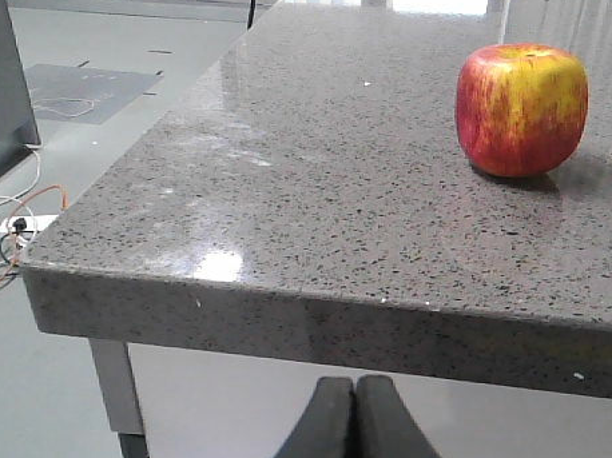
[request] What's the minimum gripper opening that fits around the apple? Round it.
[reply] 7 centimeters.
[request] Tell me how far into the scene the apple sits, measured from the camera. Round it.
[reply] 34 centimeters.
